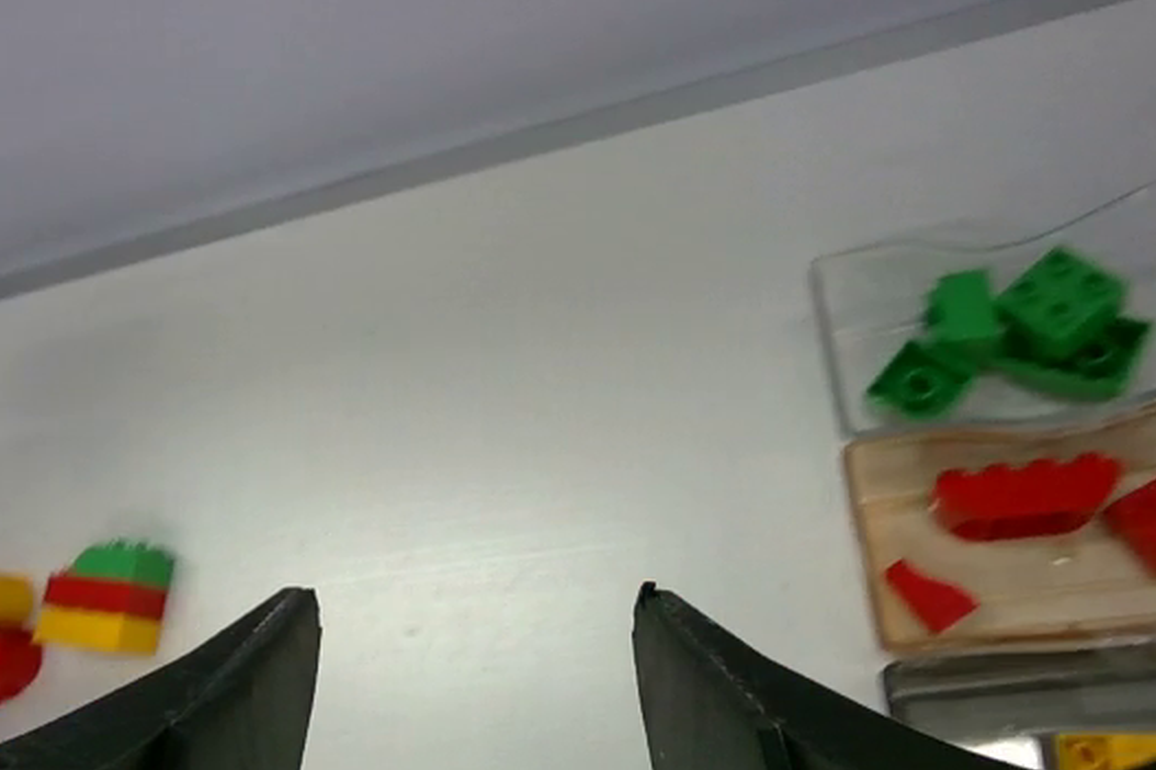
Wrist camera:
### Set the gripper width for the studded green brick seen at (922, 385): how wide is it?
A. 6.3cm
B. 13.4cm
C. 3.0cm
C

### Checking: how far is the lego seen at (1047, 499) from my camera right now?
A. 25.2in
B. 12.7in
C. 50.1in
B

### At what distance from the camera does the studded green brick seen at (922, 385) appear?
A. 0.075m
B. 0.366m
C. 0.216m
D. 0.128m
B

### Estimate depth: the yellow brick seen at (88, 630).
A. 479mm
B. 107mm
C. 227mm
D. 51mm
A

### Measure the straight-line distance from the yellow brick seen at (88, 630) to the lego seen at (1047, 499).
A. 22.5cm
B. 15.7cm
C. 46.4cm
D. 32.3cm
C

